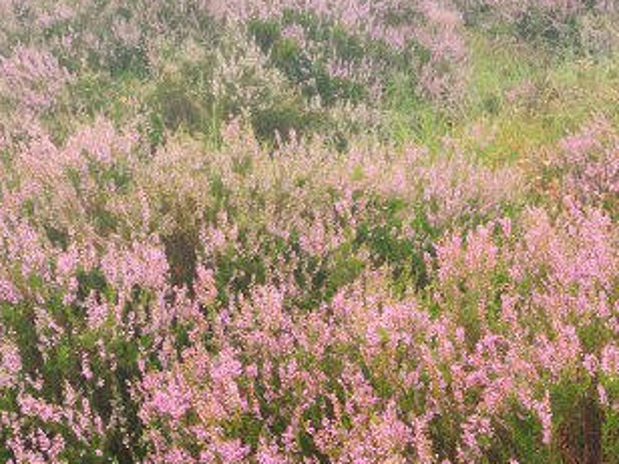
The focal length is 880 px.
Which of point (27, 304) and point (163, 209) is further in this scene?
point (163, 209)

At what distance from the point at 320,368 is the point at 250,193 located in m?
1.37

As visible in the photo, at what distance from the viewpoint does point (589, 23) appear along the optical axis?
9064 mm

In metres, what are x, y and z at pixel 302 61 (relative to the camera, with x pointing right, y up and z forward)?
(-0.04, 1.33, 7.01)

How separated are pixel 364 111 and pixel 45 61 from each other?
2.63m

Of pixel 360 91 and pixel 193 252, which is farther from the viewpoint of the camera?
pixel 360 91

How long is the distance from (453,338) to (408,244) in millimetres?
1227

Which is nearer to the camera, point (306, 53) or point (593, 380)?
point (593, 380)

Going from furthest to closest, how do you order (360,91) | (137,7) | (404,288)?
(137,7)
(360,91)
(404,288)

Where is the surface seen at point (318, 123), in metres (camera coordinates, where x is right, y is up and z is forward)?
(0.07, 0.71, 5.88)

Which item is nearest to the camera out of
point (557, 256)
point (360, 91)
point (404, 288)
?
point (557, 256)

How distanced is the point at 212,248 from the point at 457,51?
16.0 feet

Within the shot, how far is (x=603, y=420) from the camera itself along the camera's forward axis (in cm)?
212

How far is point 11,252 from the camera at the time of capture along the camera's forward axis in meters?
3.34

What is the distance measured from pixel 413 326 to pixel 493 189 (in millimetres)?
1584

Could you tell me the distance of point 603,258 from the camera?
272cm

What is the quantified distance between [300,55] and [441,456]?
5252 mm

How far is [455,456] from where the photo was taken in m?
2.19

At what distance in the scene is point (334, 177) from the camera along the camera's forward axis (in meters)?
3.93

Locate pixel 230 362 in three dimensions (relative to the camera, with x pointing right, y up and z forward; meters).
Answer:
(-0.22, -0.36, 2.45)

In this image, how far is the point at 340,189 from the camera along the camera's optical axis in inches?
151

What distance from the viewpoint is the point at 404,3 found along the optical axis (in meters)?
9.10

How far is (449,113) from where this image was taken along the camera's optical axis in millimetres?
6270
